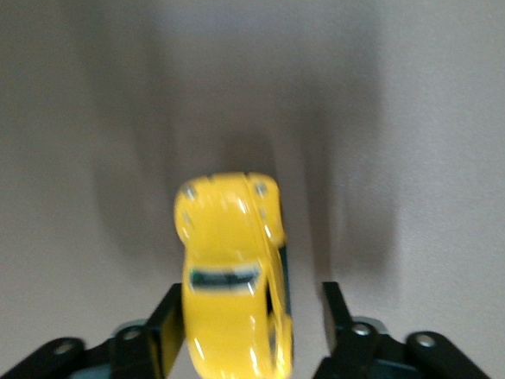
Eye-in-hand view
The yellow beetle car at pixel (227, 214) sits 2.1 in from the gripper's fingertips.
